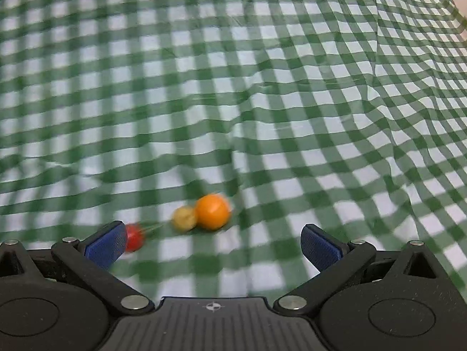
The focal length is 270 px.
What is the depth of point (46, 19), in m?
0.411
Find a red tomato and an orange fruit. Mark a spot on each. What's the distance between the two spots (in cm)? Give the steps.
Red tomato: at (134, 242), depth ≈ 26.0 cm
Orange fruit: at (212, 208), depth ≈ 28.3 cm
Difference across the image ≈ 8.7 cm
Depth difference = 28.3 − 26.0 = 2.3 cm
Distance = √(difference across the image² + depth difference²) = √(8.7² + 2.3²) = 9.0 cm
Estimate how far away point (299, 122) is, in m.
0.415
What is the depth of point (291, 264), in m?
0.236
